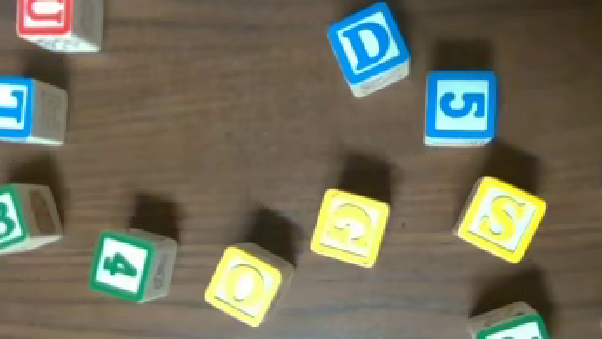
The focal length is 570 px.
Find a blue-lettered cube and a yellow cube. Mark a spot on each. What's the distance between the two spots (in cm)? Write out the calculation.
Blue-lettered cube: at (23, 103), depth ≈ 28.2 cm
Yellow cube: at (503, 214), depth ≈ 24.8 cm
Difference in the image plane ≈ 23.6 cm
Depth difference = 28.2 - 24.8 = 3.4 cm
Straight-line distance = √(difference in the image plane² + depth difference²) = √(23.6² + 3.4²) = 23.8 cm
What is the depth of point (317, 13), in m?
0.290
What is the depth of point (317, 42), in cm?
29.0
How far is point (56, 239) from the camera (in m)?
0.309
